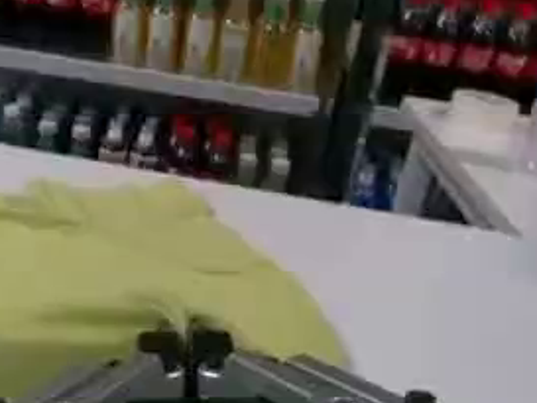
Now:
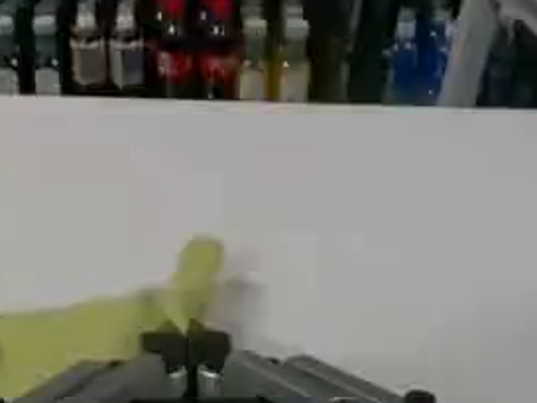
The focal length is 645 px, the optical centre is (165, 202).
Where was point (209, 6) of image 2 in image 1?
[213, 139]
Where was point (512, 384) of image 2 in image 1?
[342, 320]
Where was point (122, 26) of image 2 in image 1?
[143, 143]
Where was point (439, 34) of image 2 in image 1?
[394, 187]
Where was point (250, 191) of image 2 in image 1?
[226, 228]
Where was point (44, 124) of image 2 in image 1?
[109, 179]
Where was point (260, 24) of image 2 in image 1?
[252, 158]
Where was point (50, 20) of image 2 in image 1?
[86, 130]
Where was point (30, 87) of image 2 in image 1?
hidden
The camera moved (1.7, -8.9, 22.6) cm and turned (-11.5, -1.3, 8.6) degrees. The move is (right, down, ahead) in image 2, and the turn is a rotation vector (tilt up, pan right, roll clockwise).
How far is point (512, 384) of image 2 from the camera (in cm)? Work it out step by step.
In image 1: (342, 320)
Lens distortion: small
Corrected for the turn = (342, 320) rotated by (11.5, 1.3, -8.6) degrees = (362, 161)
Disparity in y = 161 - 384 = -223 px
Pixels from centre = 161 - 202 = -41 px
Depth = (focal length × move down - pixels from centre × move ahead) / disparity = (645 × (-8.9) - (-41) × 22.6) / (-223) = (-5740.5 - (-926.6)) / (-223) = -4813.9 / (-223) = 21.6 cm
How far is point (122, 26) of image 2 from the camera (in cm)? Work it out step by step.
In image 1: (143, 143)
Lens distortion: small
Corrected for the turn = (143, 143) rotated by (11.5, 1.3, -8.6) degrees = (138, 12)
Disparity in x = 138 - 122 = 16 px
Pixels from centre = 138 - 165 = -27 px
Depth = (focal length × move right - pixels from centre × move ahead) / disparity = (645 × 1.7 - (-27) × 22.6) / 16 = (1096.5 - (-610.2)) / 16 = 1706.7 / 16 = 106.7 cm
